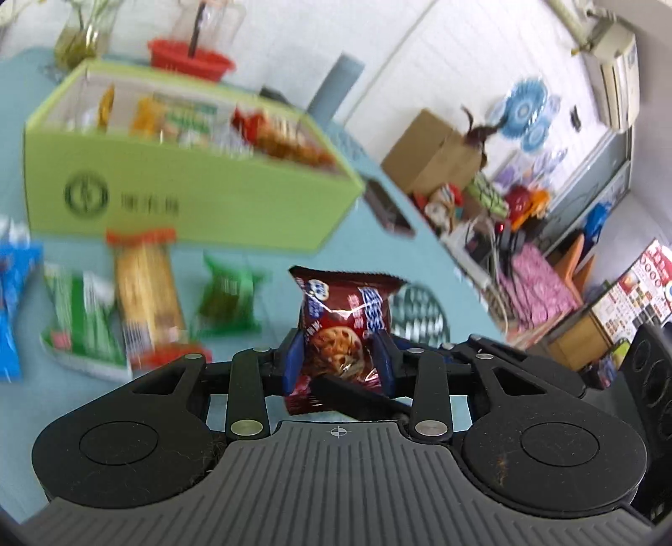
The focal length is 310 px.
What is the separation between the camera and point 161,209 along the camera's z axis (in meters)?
0.200

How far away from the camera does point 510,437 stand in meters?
0.052

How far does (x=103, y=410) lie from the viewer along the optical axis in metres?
0.055

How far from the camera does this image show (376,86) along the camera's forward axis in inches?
30.13

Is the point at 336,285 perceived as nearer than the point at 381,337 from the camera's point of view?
No

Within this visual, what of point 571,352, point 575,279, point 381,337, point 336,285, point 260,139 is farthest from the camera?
point 575,279

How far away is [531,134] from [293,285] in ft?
4.728

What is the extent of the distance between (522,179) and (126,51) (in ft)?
5.799

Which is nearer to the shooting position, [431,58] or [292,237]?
[292,237]

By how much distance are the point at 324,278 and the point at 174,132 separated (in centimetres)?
17.0

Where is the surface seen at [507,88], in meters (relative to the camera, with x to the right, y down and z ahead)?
(0.621, -0.656, 0.925)

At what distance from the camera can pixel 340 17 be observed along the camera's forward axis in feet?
1.868

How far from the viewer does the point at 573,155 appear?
1.519m

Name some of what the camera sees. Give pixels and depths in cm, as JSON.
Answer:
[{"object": "dark red cookie packet", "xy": [342, 319], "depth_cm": 14.8}, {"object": "green snack box", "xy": [185, 198], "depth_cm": 20.3}]

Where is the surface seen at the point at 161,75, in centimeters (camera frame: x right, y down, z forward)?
(-18.5, -19.2, 23.8)

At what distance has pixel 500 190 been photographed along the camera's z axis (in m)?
1.450

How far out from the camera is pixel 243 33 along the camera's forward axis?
522mm
